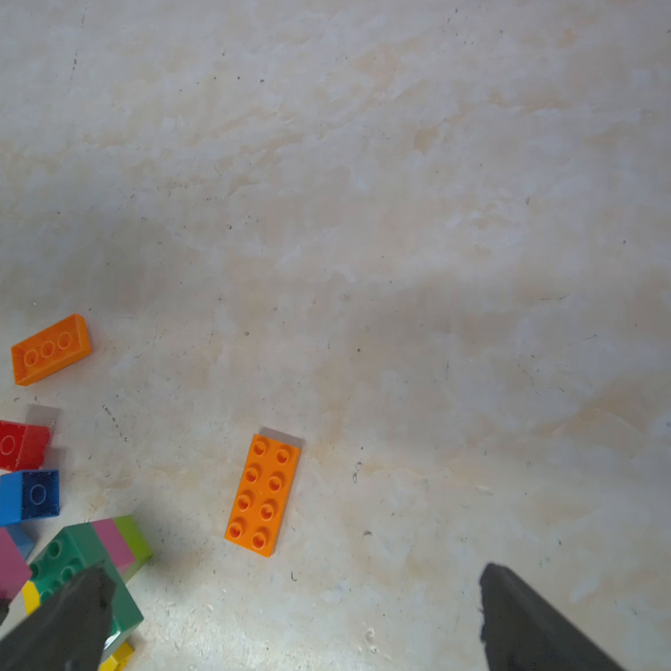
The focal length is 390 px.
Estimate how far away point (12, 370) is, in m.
0.322
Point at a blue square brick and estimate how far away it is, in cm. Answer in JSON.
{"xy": [28, 488], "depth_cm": 26.7}
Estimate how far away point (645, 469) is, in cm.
20.5
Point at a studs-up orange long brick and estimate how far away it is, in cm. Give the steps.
Location: (274, 457)
Endpoints: (238, 489), (286, 502)
Size in pixels = sqrt((286 - 238)^2 + (502 - 489)^2) = 50 px
Real size ≈ 3.1 cm
Distance from the camera = focal length * real size / size in pixels = 390 * 3.1 / 50 = 24.2 cm
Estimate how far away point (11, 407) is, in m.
0.313
